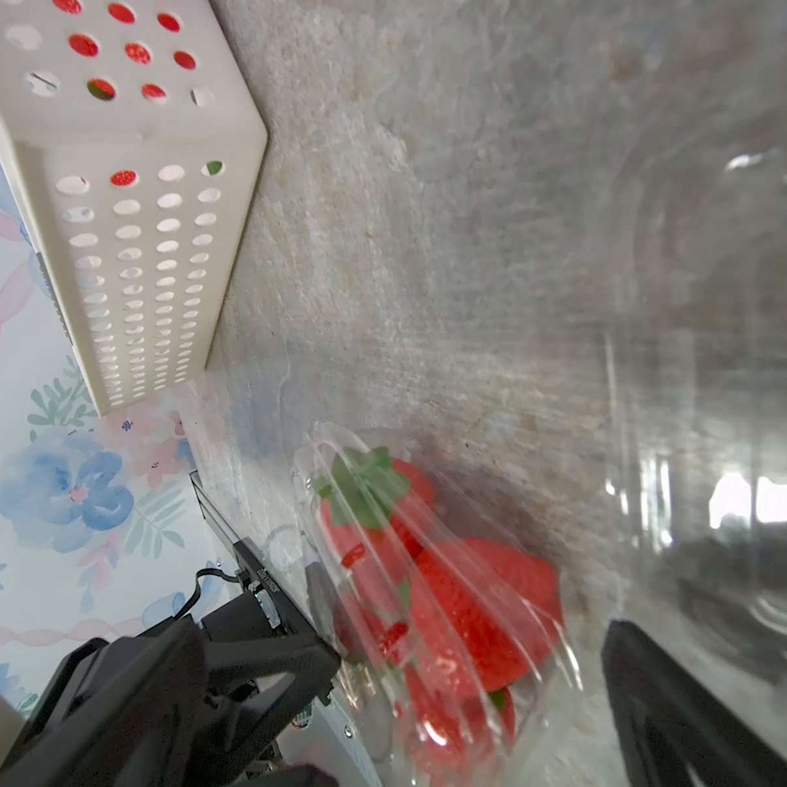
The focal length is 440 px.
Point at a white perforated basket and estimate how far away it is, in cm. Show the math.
Location: (122, 119)
Endpoints: (19, 208), (258, 115)
Span in the image = sqrt((258 - 19)^2 + (208 - 115)^2) = 256 px
Real span ≈ 8.5 cm
Distance from the camera = focal length * real span / span in the image = 440 * 8.5 / 256 = 14.6 cm
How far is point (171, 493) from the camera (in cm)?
64.3
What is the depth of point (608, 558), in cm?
11.1
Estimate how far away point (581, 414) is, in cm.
10.4
